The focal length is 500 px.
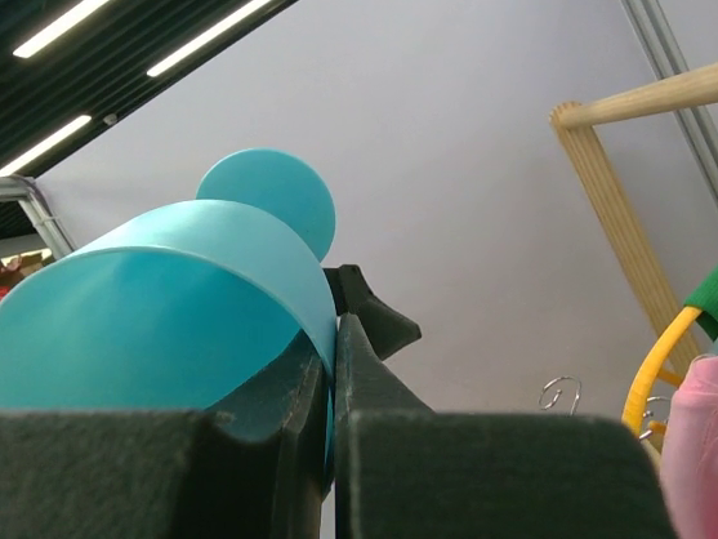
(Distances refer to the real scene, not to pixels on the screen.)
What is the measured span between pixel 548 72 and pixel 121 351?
79.7 centimetres

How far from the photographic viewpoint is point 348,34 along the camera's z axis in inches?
31.32

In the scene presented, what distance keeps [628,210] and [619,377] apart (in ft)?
1.043

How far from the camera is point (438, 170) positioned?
82.7 cm

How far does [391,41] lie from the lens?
0.792m

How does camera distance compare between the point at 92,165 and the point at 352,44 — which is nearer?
the point at 352,44

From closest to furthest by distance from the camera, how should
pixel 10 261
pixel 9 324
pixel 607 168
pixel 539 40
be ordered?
pixel 9 324 < pixel 607 168 < pixel 539 40 < pixel 10 261

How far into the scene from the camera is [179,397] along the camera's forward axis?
167mm

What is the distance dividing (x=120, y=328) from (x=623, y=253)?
28.84 inches

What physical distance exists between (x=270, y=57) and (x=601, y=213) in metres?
0.572

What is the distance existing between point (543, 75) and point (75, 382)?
811mm

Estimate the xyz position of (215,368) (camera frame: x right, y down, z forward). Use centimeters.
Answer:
(-5.1, 3.5, 17.8)

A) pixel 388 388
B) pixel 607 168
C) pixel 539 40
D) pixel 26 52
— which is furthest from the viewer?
pixel 26 52

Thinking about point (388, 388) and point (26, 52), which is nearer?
point (388, 388)

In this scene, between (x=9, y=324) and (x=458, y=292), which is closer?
(x=9, y=324)

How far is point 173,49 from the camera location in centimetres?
318.9

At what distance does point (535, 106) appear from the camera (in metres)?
0.792

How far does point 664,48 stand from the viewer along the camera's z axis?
741mm

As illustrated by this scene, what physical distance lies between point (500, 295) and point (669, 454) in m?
0.606

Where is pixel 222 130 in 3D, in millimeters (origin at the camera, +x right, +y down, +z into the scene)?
(-233, -236, 848)

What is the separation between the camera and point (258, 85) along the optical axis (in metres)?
0.826

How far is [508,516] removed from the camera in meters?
0.030

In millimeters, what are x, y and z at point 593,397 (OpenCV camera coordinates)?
(411, 225, 879)
